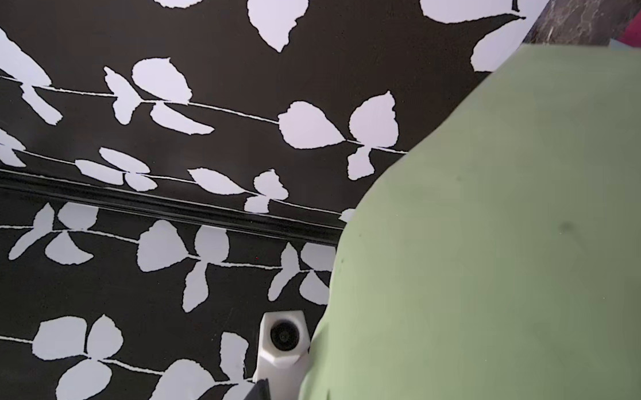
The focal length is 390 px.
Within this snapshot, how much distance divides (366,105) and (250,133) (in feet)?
0.616

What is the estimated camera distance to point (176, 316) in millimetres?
736

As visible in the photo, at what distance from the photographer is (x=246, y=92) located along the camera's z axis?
1.701ft

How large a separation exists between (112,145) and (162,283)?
0.261 metres

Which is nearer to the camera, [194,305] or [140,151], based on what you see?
[140,151]

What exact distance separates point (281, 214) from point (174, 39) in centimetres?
40.9

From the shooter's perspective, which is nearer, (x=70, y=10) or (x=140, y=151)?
(x=70, y=10)

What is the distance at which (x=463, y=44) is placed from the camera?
411 mm

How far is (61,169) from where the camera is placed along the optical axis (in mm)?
769

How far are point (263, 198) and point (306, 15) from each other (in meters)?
0.404

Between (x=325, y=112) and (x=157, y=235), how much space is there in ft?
1.539

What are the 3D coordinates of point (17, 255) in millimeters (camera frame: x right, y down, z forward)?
(-585, 98, 756)

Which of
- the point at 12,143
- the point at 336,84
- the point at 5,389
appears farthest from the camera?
the point at 12,143

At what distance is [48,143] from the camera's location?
2.278 ft

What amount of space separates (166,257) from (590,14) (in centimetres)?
75.2

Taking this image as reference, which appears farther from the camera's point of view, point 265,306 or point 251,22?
point 265,306

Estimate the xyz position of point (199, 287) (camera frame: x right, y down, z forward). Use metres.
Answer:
(-0.235, 0.159, 0.763)

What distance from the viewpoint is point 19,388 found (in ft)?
2.172

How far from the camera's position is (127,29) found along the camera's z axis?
17.93 inches

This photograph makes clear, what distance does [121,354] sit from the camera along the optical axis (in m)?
0.699

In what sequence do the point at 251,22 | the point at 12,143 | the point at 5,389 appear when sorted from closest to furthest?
1. the point at 251,22
2. the point at 5,389
3. the point at 12,143

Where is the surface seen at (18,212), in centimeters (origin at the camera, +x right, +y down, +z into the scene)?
(-61.3, 2.1, 79.3)

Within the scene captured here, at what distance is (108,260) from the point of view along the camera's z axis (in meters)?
0.768
